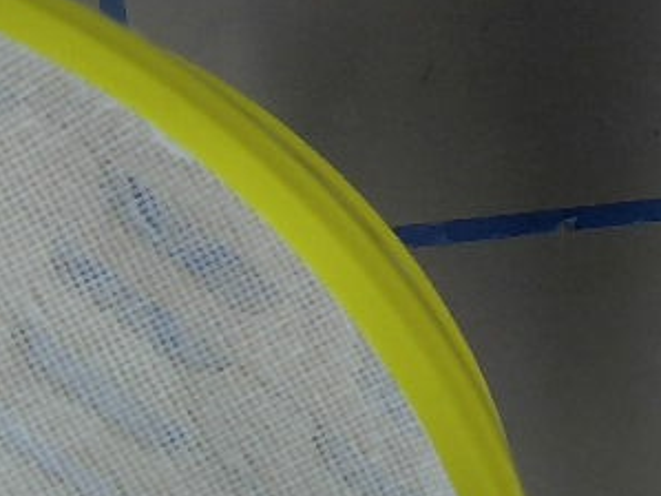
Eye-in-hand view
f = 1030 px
Q: Say how far point <36, 393> is from point <124, 326>. Use mm. Digits only.
A: 18
Q: Say how far point <105, 317> is from point <332, 488>. Use mm. Digits only.
A: 44
Q: Say how far point <562, 202> is from point <281, 200>. Use mm. Digits only.
A: 326
Q: Tell which is farther away: point <36, 393> or point <281, 200>.
A: point <36, 393>
Q: I'd like to know which is nearer the camera: point <124, 326> or point <562, 202>.
A: point <124, 326>
Q: What is the distance between the camera and point <332, 488> (mm)? Digits only.
A: 159
Q: depth of point <248, 313>
Use mm. Digits only.
A: 158
